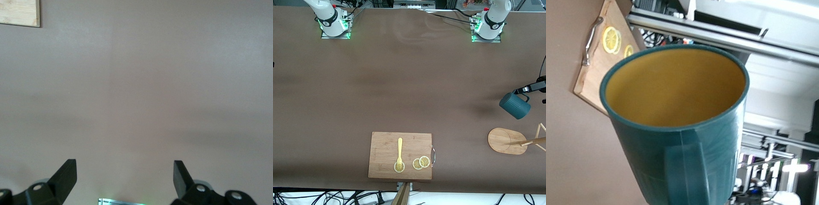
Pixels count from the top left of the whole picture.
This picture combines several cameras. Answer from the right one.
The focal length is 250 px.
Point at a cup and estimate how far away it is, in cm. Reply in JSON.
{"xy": [676, 138], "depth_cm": 10.9}
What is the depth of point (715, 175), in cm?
13.8
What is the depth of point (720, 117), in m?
0.114
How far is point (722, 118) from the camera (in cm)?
11.4
